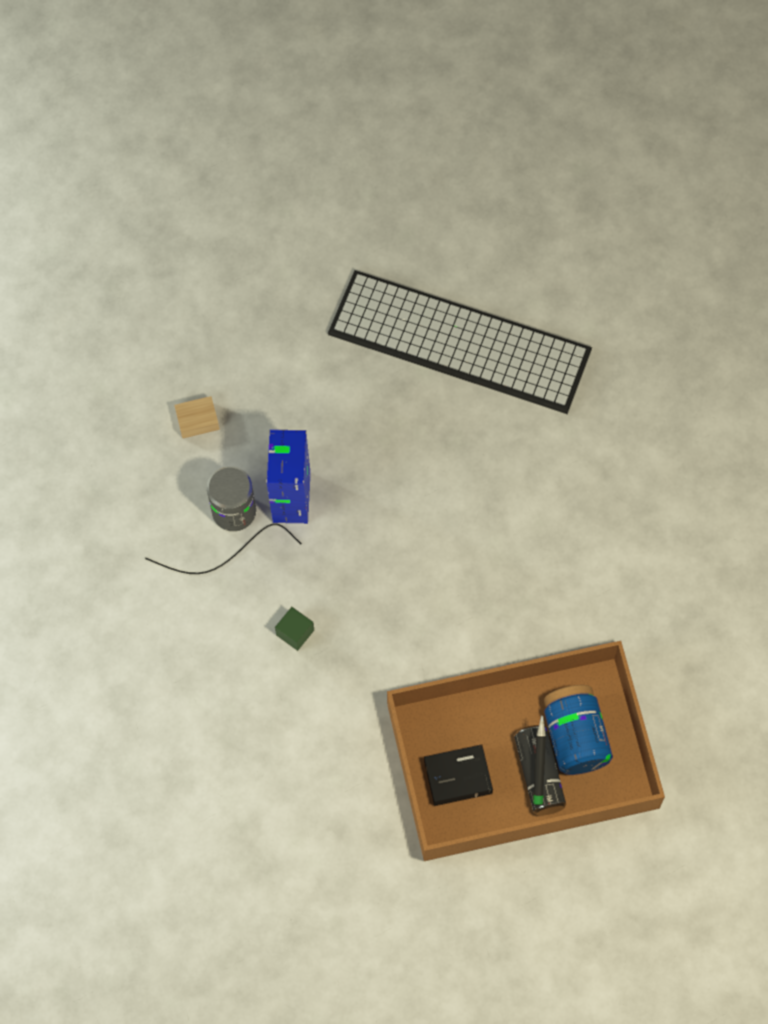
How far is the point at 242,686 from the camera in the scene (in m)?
3.432

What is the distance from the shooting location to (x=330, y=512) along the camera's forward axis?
11.629ft

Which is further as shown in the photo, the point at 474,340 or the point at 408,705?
the point at 474,340

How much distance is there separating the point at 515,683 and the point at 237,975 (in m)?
0.636

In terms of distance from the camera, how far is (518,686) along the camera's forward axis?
3425 millimetres

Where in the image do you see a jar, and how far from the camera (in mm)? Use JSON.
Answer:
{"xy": [577, 730], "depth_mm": 3309}

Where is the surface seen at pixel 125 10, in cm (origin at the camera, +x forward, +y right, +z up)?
(392.2, -47.5, 92.1)

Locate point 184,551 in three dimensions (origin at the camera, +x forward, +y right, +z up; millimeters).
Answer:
(3521, -329, -65)

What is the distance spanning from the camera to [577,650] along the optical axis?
3.372m

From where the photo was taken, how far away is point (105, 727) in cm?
340.9

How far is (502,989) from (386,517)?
79.5 cm

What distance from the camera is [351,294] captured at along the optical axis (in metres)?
3.678

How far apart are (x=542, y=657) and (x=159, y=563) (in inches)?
25.65

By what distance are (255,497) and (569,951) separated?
2.965 ft

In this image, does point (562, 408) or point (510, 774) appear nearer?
point (510, 774)

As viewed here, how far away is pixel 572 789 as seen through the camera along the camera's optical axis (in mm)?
3361

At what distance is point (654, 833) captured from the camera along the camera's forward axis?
3.336 meters

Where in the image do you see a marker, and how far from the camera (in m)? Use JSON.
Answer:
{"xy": [539, 764], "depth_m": 3.284}
